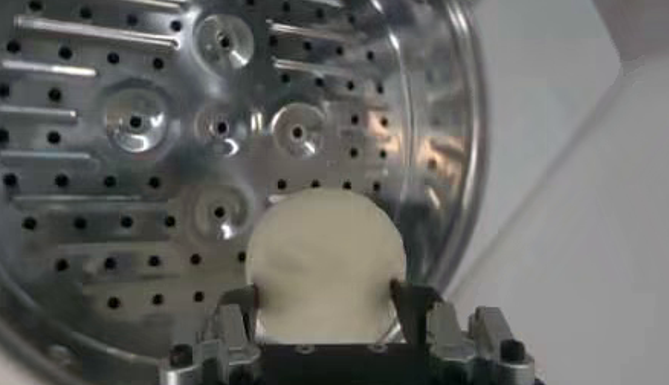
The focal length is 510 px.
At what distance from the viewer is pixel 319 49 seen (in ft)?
1.093

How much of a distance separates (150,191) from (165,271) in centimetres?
4.8

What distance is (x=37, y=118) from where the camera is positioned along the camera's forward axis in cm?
25.5

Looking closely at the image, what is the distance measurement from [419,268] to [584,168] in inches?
17.15

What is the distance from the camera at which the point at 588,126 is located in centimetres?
69.1

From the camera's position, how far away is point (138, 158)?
28.2 centimetres

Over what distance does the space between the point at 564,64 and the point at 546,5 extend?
0.080 m

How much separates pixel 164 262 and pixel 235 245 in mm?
44

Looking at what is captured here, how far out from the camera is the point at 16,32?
0.247m

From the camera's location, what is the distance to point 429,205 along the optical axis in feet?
1.088

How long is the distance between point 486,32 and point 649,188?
24.8 cm

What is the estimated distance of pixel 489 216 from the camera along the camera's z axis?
0.614 metres

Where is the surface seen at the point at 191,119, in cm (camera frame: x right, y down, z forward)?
(-8.5, -4.3, 29.4)

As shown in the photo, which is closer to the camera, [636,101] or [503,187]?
[503,187]

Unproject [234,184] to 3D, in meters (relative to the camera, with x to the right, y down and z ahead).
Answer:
(-0.062, -0.005, 0.309)

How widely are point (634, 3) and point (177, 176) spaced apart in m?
0.933

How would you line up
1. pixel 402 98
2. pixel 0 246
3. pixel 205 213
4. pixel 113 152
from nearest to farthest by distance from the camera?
pixel 0 246, pixel 113 152, pixel 205 213, pixel 402 98

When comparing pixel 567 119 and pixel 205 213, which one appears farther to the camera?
pixel 567 119

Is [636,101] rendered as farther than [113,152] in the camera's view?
Yes

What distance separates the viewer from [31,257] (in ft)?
0.839

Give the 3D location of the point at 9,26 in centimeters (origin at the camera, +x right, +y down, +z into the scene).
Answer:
(-16.6, -8.5, 24.5)

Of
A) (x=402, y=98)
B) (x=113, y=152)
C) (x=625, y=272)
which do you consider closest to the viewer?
(x=113, y=152)

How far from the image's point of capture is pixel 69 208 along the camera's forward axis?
26.6 cm
